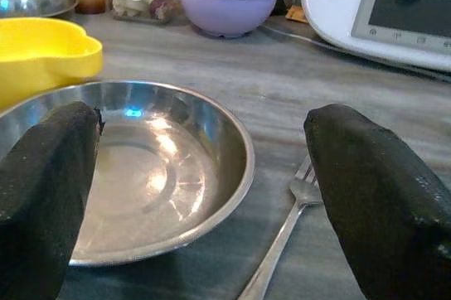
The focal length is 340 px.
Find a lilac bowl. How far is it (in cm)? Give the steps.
Position in the image: (225, 16)
Opposite edges: (184, 10), (267, 18)
Span in the image = √((267 - 184)² + (18 - 10)²) = 83 px
Real span ≈ 11.3 cm
Depth = focal length × real span / span in the image = 340 × 11.3 / 83 = 46.3 cm
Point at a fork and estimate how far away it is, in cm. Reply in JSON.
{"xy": [304, 186], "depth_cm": 21.4}
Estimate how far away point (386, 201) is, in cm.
6.3
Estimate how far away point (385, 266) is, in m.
0.064
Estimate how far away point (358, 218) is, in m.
0.072
